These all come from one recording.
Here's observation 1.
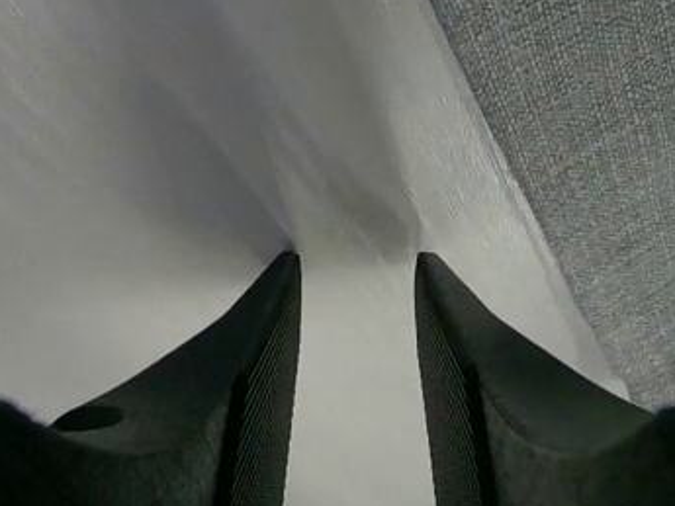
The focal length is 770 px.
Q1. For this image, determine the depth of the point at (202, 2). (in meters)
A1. Approximately 0.104 meters

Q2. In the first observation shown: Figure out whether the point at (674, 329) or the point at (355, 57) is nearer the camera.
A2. The point at (355, 57)

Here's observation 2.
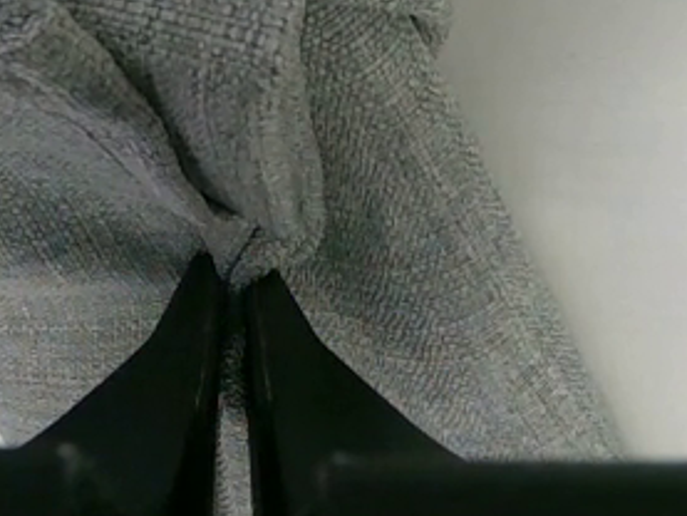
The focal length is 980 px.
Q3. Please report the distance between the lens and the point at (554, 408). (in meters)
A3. Approximately 0.154 meters

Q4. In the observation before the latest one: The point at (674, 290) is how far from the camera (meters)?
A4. Approximately 0.178 meters

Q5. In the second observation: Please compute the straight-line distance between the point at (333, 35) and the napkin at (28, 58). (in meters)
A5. Approximately 0.035 meters

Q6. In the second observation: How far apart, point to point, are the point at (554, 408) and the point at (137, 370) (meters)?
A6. Approximately 0.076 meters

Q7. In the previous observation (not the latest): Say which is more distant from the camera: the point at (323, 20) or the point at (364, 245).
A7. The point at (364, 245)

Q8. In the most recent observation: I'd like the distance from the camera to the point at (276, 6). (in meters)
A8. Approximately 0.103 meters

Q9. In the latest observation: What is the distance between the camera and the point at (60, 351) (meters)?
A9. Approximately 0.166 meters

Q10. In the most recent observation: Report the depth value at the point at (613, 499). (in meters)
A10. Approximately 0.035 meters

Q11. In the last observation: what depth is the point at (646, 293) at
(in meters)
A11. Approximately 0.145 meters

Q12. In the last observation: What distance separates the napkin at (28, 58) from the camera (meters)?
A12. Approximately 0.105 meters

